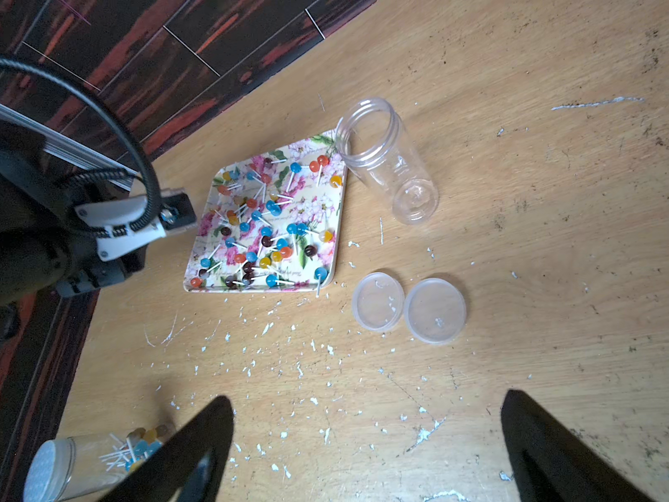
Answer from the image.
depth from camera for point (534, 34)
27.6 centimetres
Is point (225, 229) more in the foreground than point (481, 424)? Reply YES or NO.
NO
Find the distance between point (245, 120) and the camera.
57.5 centimetres
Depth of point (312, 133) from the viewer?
43.8 centimetres
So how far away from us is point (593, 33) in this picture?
24.2 centimetres
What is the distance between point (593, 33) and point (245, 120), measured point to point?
53.9 centimetres
